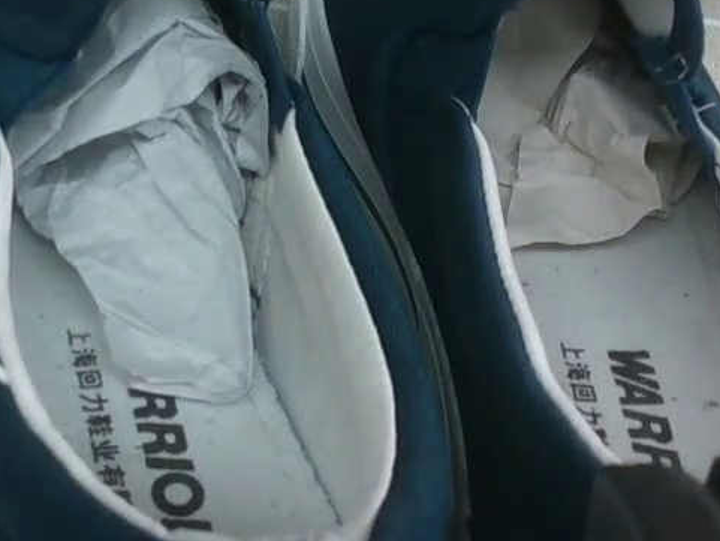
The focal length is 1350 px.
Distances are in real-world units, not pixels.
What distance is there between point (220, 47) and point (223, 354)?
58 mm

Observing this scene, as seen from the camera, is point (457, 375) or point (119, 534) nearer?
point (119, 534)

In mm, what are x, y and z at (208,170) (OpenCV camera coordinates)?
(-28, -19, 252)

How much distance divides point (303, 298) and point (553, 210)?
8.2cm

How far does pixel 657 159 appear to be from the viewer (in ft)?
0.915

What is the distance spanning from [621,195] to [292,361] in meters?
0.089

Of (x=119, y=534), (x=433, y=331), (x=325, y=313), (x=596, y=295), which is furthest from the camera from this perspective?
(x=596, y=295)

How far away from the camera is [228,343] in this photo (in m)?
0.240

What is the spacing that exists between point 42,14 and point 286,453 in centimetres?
9.0

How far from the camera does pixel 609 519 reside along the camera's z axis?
115 millimetres

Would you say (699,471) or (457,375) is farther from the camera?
(699,471)

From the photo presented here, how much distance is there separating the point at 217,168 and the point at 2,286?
71mm

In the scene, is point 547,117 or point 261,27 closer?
point 261,27

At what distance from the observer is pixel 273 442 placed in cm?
23.2

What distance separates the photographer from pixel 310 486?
228 millimetres

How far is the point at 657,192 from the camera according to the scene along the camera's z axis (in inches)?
11.07

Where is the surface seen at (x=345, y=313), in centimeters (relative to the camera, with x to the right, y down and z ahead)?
(-0.2, 0.7, 21.1)

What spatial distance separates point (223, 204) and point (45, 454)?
0.093 meters

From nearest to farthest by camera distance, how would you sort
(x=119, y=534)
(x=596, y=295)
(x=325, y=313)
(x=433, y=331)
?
(x=119, y=534)
(x=325, y=313)
(x=433, y=331)
(x=596, y=295)

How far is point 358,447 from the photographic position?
19.7 centimetres

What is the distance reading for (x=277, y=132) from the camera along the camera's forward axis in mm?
241

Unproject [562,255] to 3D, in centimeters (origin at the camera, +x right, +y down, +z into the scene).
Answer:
(4.2, -0.3, 29.0)

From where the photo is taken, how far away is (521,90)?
11.34 inches
